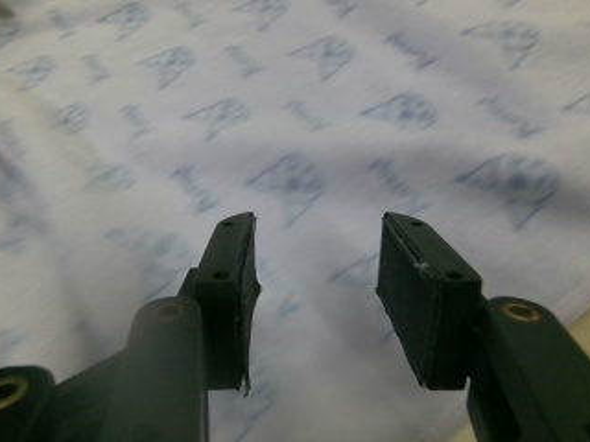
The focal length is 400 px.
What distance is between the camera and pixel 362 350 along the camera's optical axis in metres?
0.144

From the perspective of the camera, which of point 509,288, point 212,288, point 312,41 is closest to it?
point 212,288

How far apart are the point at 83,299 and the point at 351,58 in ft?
0.569

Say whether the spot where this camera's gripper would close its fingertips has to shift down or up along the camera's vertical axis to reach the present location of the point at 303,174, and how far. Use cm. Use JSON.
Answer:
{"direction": "up", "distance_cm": 2.8}

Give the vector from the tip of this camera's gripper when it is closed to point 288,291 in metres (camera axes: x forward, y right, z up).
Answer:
(0.046, -0.008, -0.022)

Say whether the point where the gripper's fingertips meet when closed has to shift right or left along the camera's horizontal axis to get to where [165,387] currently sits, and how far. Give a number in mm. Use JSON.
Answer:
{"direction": "left", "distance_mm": 23}

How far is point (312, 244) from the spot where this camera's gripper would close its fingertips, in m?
0.055

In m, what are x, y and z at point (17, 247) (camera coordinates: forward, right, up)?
(0.169, -0.120, -0.012)

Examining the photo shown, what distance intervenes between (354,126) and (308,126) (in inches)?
0.87

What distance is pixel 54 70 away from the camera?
240 mm

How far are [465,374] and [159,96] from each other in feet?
0.668

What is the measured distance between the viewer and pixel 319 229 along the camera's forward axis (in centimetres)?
17.0

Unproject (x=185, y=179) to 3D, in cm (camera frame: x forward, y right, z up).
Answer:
(19.1, -5.3, 2.0)

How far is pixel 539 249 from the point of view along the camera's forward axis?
0.154 metres

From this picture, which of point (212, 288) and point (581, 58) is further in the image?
point (581, 58)

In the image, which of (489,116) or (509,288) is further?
(489,116)

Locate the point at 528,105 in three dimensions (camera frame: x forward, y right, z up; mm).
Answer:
(183, 105, 52)

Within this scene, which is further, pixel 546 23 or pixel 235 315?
pixel 546 23

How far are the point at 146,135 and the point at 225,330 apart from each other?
0.161m

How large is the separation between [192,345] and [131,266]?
111mm

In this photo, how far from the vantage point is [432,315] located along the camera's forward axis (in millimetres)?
73

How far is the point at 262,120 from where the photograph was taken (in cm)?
20.0

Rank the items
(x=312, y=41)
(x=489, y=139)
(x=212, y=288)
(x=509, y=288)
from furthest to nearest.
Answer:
(x=312, y=41) > (x=489, y=139) > (x=509, y=288) > (x=212, y=288)

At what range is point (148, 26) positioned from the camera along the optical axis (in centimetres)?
24.7

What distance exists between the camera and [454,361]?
0.075 meters

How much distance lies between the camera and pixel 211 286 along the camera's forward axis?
72mm

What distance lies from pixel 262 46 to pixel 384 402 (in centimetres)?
19.0
